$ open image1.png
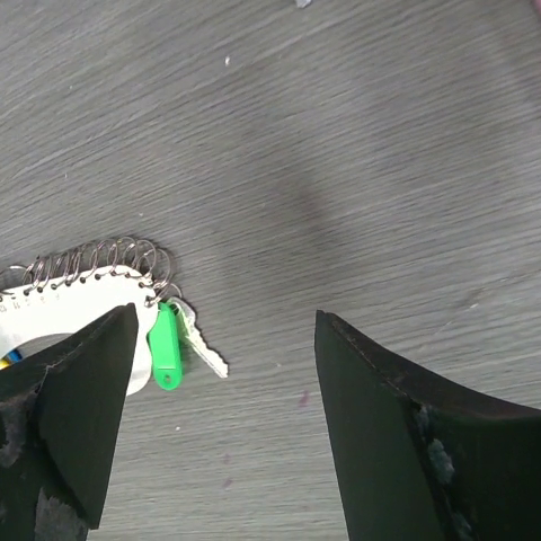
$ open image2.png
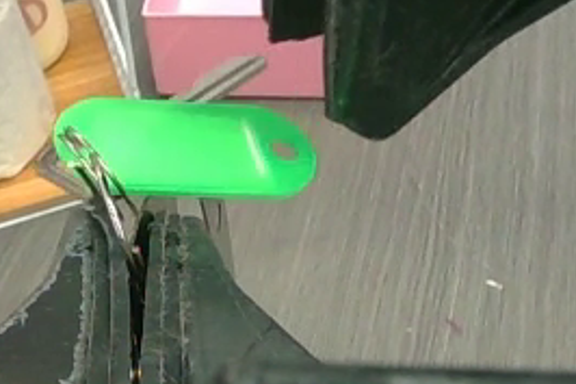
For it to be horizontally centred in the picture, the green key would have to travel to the right.
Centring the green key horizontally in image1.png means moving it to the right.
